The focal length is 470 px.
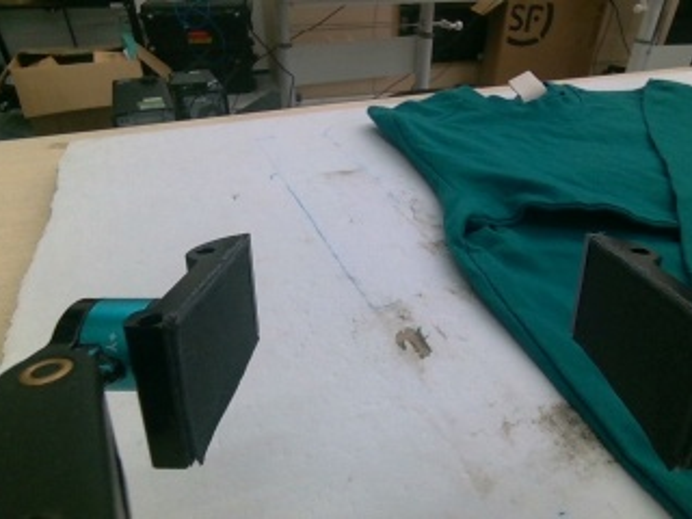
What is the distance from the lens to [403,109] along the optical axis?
0.389 metres

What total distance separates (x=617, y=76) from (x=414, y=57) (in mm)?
1524

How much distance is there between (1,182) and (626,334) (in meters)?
0.395

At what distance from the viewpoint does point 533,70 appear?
2.507m

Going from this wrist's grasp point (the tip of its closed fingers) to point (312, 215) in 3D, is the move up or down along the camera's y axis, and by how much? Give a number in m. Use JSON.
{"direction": "up", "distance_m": 0.027}

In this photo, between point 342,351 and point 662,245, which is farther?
point 662,245

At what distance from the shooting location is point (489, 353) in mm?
175

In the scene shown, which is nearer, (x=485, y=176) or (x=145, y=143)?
(x=485, y=176)

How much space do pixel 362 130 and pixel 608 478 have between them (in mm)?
300

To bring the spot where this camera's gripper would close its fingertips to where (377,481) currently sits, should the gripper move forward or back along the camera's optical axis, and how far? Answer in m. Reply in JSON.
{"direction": "forward", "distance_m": 0.024}

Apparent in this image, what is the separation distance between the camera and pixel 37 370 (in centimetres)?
6.6

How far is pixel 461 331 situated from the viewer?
0.608 feet

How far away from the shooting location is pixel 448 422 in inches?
5.93

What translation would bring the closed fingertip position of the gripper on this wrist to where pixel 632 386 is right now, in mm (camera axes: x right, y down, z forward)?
(36, 21, -28)

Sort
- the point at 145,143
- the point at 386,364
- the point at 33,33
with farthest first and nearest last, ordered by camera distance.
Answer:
the point at 33,33 → the point at 145,143 → the point at 386,364

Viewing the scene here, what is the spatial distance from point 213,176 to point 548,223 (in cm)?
20.5

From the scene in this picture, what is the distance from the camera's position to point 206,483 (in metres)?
0.137

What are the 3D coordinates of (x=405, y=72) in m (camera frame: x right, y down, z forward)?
(0.256, -0.795, 1.979)

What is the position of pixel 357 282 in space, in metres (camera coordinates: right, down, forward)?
(0.006, 0.010, 0.213)

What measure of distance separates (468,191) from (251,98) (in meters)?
2.303

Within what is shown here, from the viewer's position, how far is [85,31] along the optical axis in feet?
8.515

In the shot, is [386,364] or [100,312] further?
[386,364]

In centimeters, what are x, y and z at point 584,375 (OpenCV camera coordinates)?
(8.4, 4.1, 15.9)

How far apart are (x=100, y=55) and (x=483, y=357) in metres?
2.443

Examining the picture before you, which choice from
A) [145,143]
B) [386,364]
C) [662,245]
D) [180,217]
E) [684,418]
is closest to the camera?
[684,418]

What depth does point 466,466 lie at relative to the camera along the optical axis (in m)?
0.138

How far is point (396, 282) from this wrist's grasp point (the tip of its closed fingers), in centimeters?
10.2
